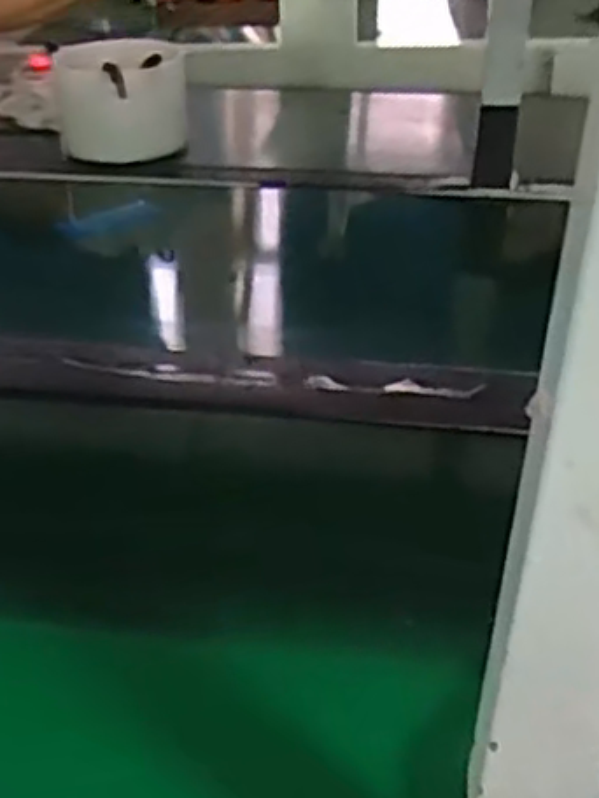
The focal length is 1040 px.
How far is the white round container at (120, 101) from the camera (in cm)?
127.0
